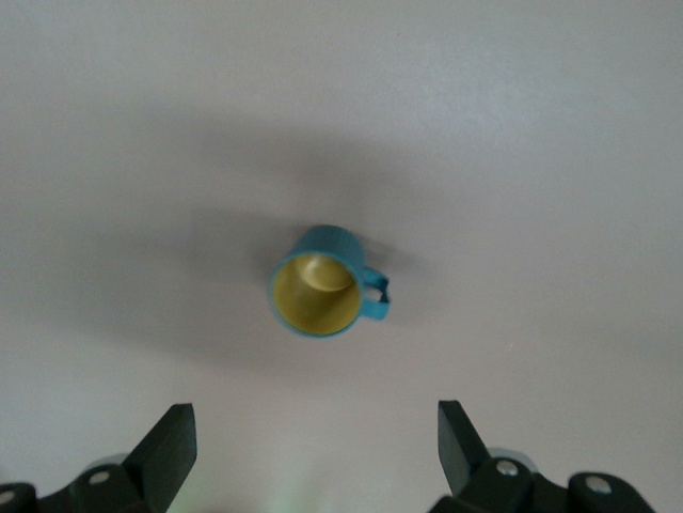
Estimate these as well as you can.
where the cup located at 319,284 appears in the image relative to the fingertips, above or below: Above.
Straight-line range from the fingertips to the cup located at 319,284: 282 millimetres.
